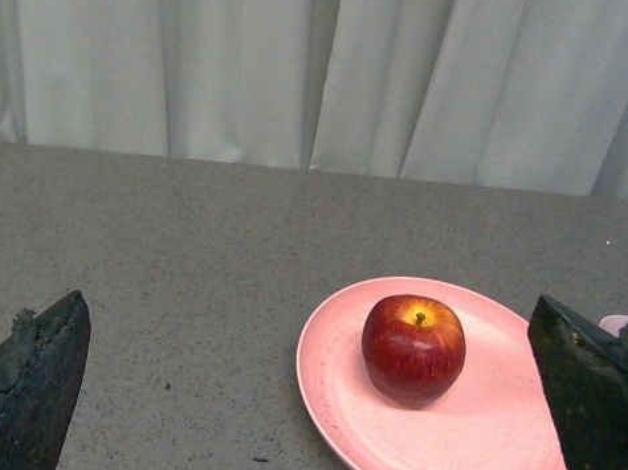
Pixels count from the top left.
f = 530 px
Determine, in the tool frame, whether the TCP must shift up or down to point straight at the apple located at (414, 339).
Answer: In gripper coordinates, pointing straight at the apple located at (414, 339) requires the gripper to move down.
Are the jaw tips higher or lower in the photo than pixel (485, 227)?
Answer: The jaw tips are lower in the photo.
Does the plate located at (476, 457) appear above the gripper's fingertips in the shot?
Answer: No.
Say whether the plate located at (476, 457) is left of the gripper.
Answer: no
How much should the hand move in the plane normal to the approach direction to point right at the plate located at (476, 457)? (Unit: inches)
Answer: The sideways and vertical offset from the gripper's axis to the plate located at (476, 457) is 5.9 in right and 10.9 in down.
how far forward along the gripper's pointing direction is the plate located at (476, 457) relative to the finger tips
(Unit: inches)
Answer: The fingertips would draw even with the plate located at (476, 457) after a forward move of 6.4 in.
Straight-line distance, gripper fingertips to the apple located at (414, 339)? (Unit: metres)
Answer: From the end effector fingertips to the apple located at (414, 339) it is 0.307 m.
